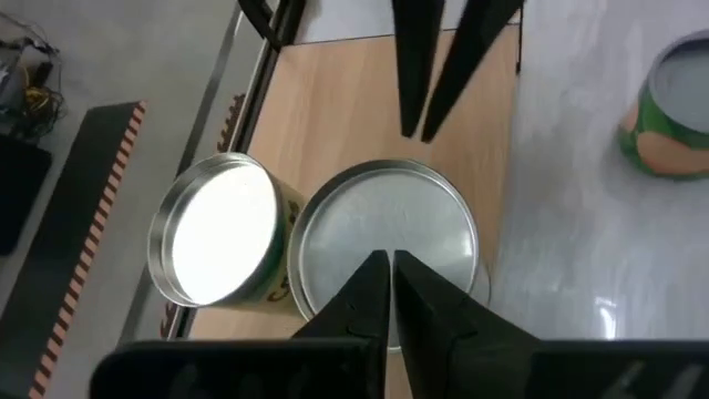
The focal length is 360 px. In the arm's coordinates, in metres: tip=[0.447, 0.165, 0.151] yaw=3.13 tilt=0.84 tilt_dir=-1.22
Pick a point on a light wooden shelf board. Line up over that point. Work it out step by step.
Light wooden shelf board: at (334, 101)
Going straight down, the gripper lands at: (456, 316)
Offset right in the picture ≈ -0.068 m
Offset up in the picture ≈ 0.156 m
Picture right, in the arm's axes = (cos(yaw), sin(yaw)) = (cos(3.13), sin(3.13)) = (-1.000, 0.012)
Picture up, in the arm's axes = (-sin(yaw), cos(yaw)) = (-0.012, -1.000)
Move = offset right × picture right + offset up × picture up = -0.068 × (-1.000, 0.012) + 0.156 × (-0.012, -1.000) = (0.066, -0.157) m
Target = tip + move = (0.447, 0.165) + (0.066, -0.157) = (0.513, 0.008) m
Distance to move = √(0.066² + (-0.157)²) = 0.170 m
Lined up before the move (within 0.02 m)? 0.170 ≥ 0.02, so no
